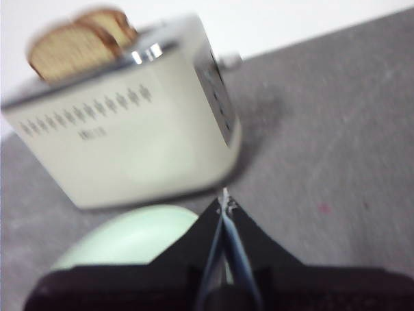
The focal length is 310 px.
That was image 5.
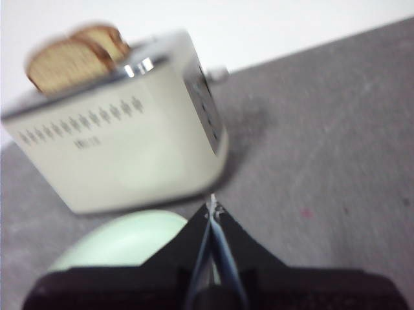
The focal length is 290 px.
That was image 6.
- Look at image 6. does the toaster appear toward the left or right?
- Left.
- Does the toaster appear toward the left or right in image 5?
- Left.
